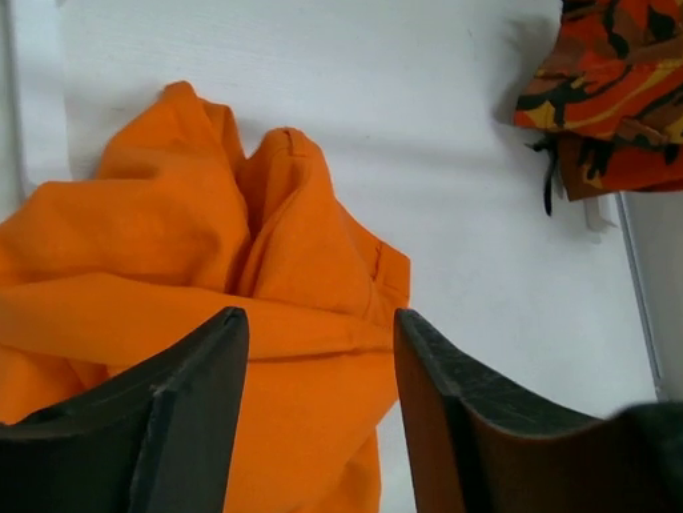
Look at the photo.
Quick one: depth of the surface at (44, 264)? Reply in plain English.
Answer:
The range from the camera to the surface at (44, 264) is 30.5 cm.
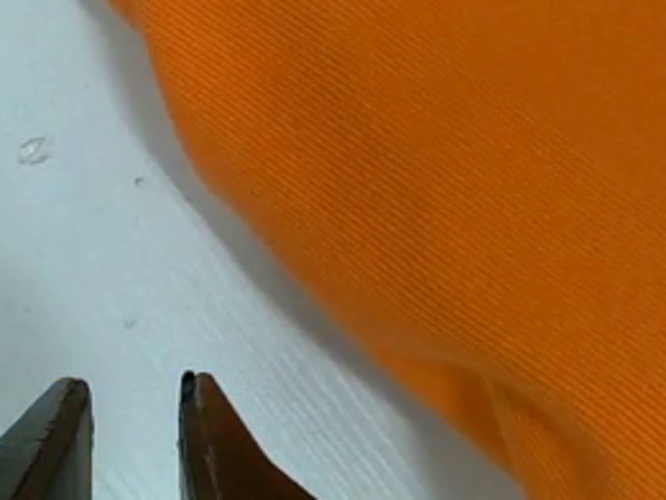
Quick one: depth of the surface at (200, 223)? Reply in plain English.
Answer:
The range from the camera to the surface at (200, 223) is 23.5 cm.
